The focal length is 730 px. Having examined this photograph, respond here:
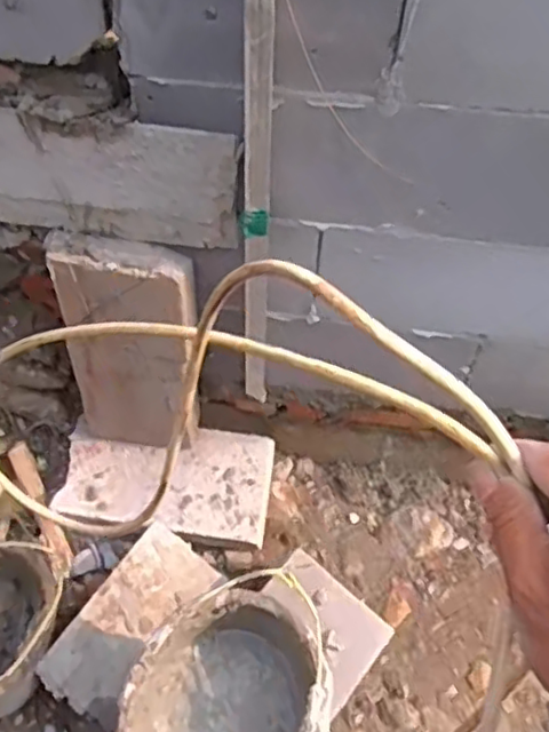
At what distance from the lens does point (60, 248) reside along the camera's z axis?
0.996 meters

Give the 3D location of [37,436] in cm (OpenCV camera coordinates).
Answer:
(-47.2, 13.8, 143.5)

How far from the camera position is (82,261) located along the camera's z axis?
100.2 centimetres

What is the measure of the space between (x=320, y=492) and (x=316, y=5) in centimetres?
91.7

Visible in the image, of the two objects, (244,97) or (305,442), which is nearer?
(244,97)

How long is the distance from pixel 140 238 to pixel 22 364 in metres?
0.412

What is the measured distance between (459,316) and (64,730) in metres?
0.903

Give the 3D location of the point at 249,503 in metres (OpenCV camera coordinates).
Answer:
(-0.045, 0.242, 1.314)

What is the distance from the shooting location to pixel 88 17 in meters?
0.784

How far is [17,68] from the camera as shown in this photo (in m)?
0.843

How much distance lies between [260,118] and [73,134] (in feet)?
0.793

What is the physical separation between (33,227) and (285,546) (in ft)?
2.433

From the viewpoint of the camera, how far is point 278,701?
105.3 cm

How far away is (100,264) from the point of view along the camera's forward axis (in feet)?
3.296

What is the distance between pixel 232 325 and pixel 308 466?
0.391m

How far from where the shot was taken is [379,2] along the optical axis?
2.420ft

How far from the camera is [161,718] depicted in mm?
1029

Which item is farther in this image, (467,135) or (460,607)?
(460,607)

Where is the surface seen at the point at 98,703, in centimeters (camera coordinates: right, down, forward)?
(-27.7, 52.6, 117.3)

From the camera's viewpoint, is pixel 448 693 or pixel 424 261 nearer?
pixel 424 261

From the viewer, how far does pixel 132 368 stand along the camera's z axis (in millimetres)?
1209

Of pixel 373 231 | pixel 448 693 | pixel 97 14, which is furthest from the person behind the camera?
pixel 448 693

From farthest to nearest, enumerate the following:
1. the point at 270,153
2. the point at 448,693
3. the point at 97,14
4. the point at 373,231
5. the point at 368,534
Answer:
1. the point at 368,534
2. the point at 448,693
3. the point at 373,231
4. the point at 270,153
5. the point at 97,14
